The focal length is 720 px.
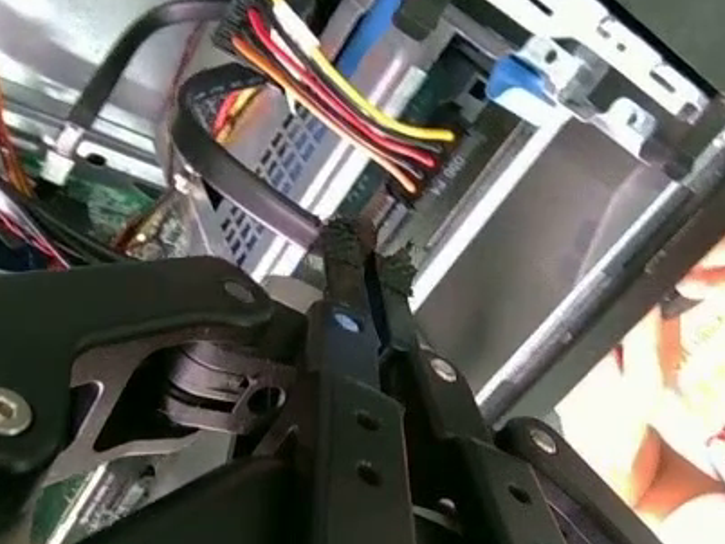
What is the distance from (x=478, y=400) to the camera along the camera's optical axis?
9.14 inches

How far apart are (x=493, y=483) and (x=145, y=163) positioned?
26.0cm

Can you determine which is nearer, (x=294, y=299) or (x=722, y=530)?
(x=294, y=299)

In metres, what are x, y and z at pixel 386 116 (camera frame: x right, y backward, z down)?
(0.006, -0.178, -0.038)

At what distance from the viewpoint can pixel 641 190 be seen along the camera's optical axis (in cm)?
21.8

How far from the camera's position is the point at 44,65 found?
0.278m

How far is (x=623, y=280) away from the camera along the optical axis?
21.4 centimetres

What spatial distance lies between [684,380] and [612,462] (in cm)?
17.3

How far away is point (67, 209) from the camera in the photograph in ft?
0.947

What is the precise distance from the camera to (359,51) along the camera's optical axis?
20.4 centimetres

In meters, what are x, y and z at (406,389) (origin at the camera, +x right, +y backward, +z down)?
(0.007, -0.120, 0.020)

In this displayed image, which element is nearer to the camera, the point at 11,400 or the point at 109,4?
the point at 11,400

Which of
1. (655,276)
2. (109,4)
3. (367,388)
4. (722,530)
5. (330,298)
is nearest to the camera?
(367,388)

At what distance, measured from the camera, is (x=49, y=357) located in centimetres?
7.7

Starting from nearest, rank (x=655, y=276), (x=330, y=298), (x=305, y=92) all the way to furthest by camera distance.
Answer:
1. (x=330, y=298)
2. (x=305, y=92)
3. (x=655, y=276)

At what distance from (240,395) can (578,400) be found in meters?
0.448

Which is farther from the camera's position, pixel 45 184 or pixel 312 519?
pixel 45 184

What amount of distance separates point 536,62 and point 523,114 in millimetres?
12

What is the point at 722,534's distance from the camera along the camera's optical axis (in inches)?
26.54

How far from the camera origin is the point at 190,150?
164 mm

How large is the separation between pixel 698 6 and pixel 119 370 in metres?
0.142

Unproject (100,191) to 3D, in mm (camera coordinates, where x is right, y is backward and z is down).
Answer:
(-114, -304, -35)

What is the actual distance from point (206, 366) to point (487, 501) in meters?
0.045
